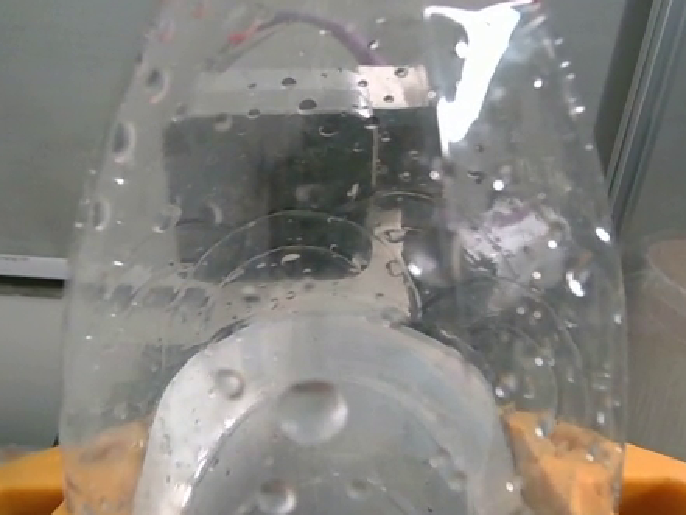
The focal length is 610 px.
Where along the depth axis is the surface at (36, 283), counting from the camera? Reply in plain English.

The z-distance from the camera to the surface at (36, 283) is 79.8 cm.

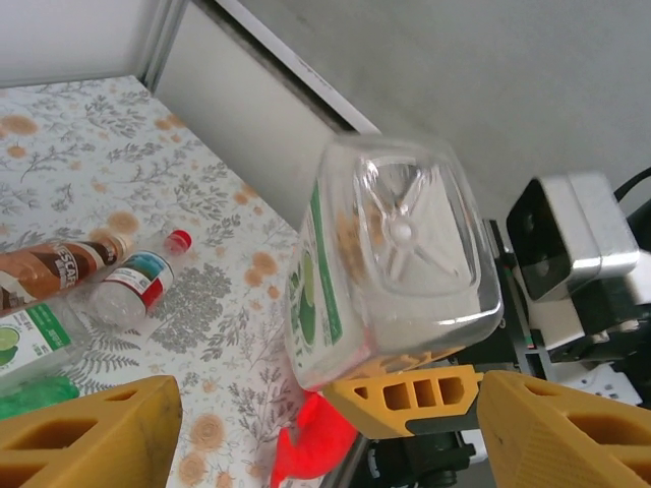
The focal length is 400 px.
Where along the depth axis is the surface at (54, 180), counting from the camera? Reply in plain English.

The z-distance from the camera to the surface at (54, 180) is 53.7 cm.

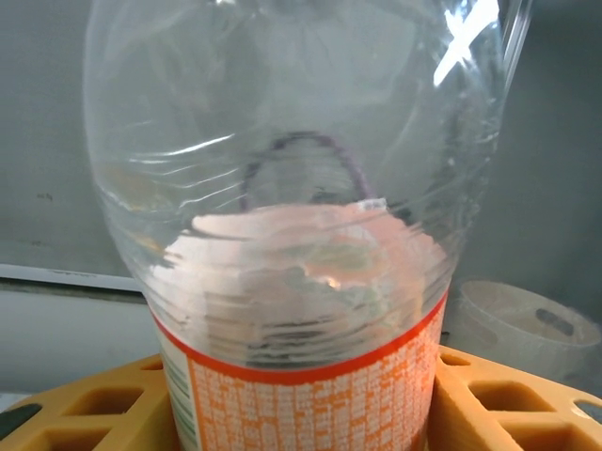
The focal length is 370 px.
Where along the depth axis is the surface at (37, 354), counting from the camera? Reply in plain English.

The z-distance from the camera to the surface at (37, 354) is 81.7 cm.

